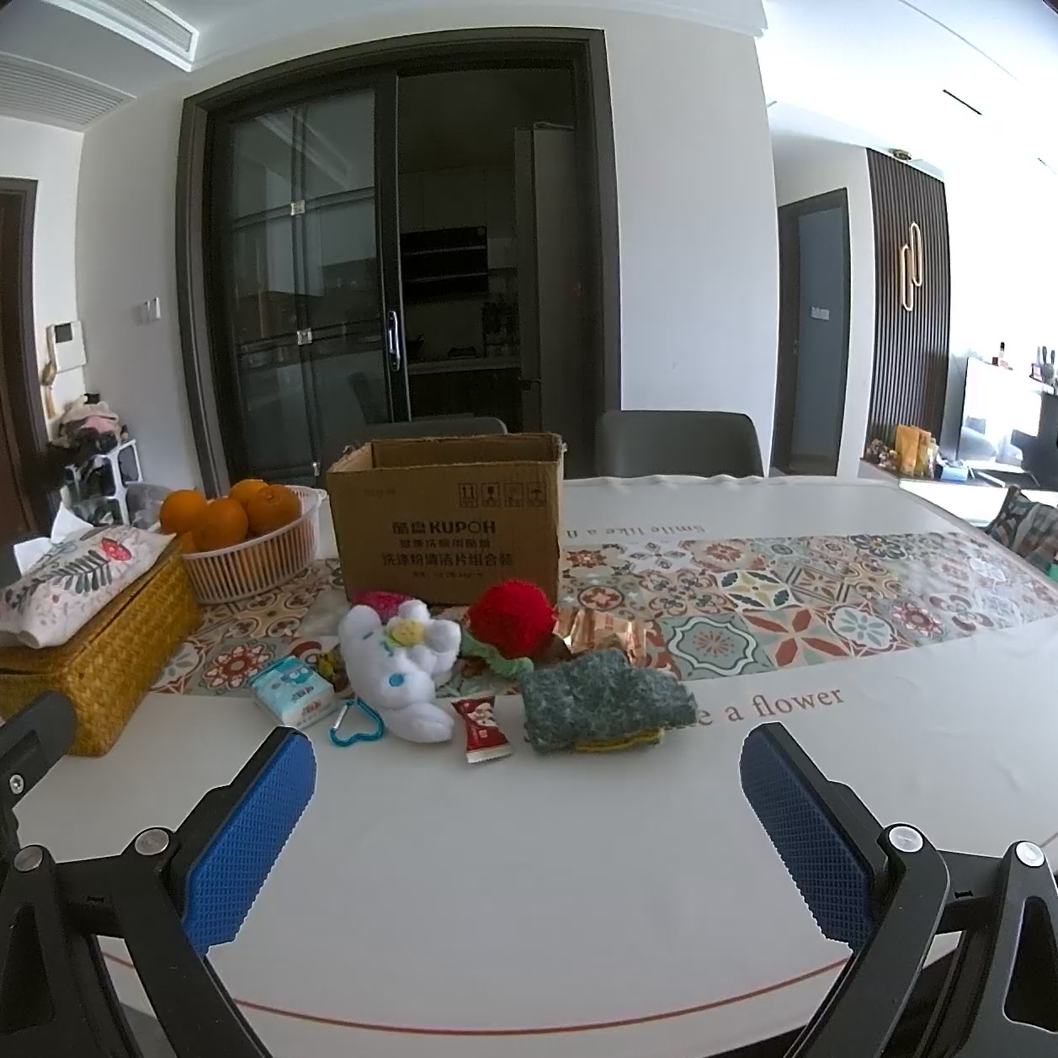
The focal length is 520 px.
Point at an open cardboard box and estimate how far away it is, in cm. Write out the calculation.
Pixel: (448, 527)
Opposite edges: (334, 525), (560, 517)
Span in the image = √((560 − 334)² + (525 − 517)²) = 226 px
Real span ≈ 22.7 cm
Distance = focal length × real span / span in the image = 520 × 22.7 / 226 = 52.2 cm
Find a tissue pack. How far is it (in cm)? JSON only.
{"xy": [294, 693], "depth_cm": 37.7}
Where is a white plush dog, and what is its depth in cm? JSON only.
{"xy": [401, 666], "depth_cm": 37.6}
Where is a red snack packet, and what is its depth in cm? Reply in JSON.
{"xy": [483, 729], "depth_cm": 35.6}
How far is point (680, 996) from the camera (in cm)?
18.9
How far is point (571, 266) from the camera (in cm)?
163.7
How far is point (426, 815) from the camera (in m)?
0.307
